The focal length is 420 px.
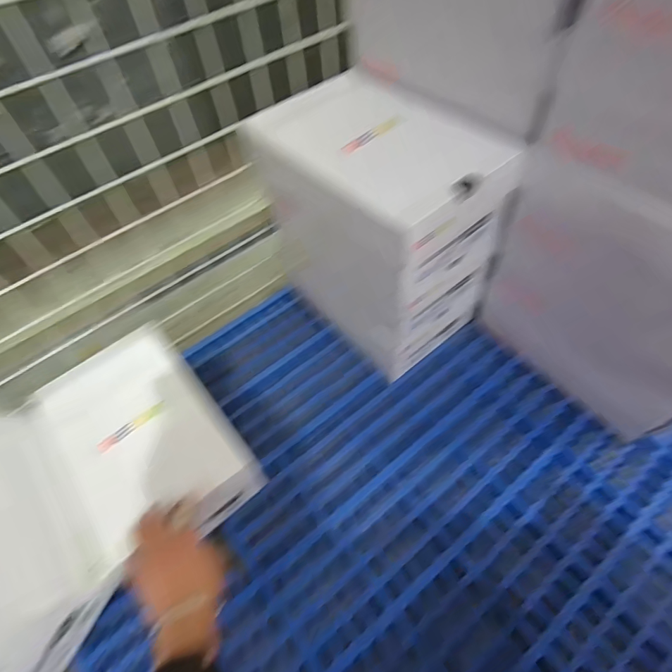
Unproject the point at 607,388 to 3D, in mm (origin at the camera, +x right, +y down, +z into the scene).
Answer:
(381, 74, 593)

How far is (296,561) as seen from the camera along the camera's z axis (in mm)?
567

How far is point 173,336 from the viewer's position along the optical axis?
739 millimetres

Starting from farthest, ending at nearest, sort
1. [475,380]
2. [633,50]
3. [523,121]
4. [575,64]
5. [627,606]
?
[475,380], [627,606], [523,121], [575,64], [633,50]

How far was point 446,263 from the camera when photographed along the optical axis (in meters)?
0.533

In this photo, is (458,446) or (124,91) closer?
(124,91)

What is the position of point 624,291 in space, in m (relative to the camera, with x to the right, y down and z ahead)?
(0.332, -0.051, 0.487)

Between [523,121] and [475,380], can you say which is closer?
[523,121]

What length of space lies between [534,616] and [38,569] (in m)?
0.573

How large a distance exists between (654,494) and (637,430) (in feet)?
0.285

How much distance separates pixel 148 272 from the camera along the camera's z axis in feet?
2.065

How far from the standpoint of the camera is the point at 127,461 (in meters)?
0.567

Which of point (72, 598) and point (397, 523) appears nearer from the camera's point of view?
point (72, 598)

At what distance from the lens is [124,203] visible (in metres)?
0.541

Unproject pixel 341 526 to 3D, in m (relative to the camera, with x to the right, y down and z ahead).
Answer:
(0.007, 0.264, 0.586)

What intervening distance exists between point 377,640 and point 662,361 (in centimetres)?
47.4

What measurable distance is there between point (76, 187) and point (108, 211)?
4.8 centimetres

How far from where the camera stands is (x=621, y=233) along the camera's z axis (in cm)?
44.1

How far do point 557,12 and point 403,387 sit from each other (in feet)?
1.715

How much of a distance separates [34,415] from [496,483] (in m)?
0.670

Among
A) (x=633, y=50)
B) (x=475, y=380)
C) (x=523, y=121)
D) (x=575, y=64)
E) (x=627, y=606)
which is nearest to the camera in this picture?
(x=633, y=50)

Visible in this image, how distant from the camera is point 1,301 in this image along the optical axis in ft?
1.719

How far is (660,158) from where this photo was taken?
0.376 m
